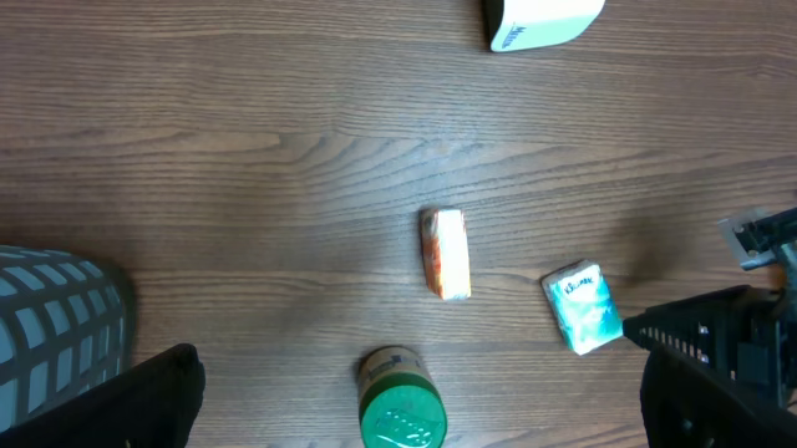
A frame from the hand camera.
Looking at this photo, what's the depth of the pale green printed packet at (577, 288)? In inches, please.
14.6
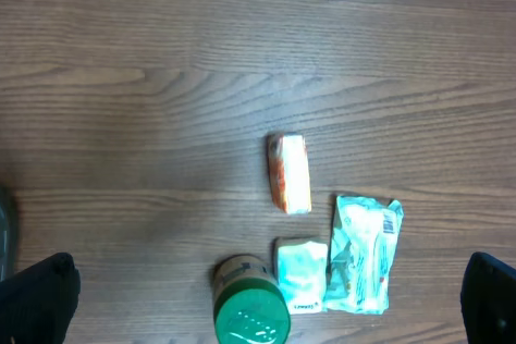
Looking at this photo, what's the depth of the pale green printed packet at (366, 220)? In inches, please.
14.6
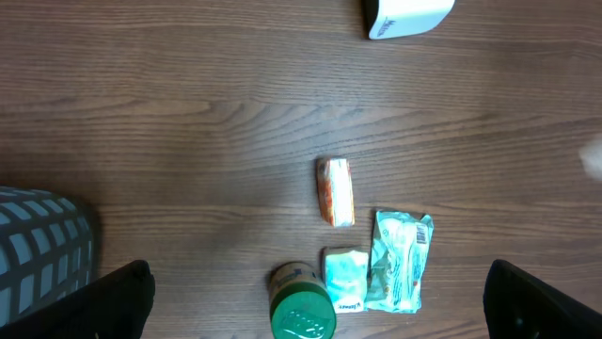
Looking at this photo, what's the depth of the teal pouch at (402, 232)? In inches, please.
14.6
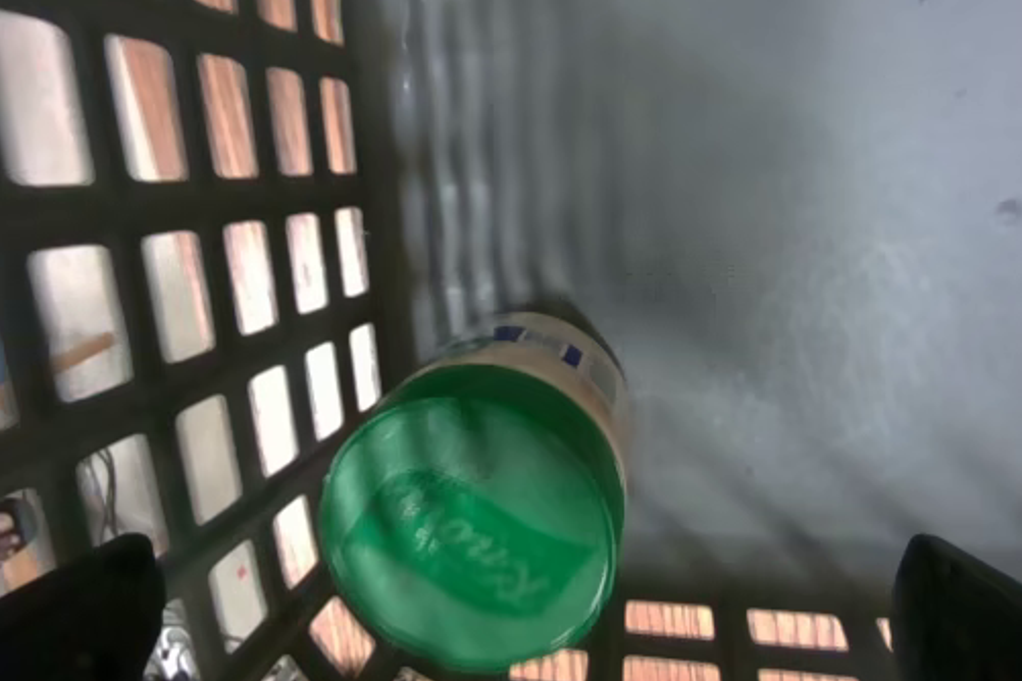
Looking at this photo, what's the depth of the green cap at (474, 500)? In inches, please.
5.5
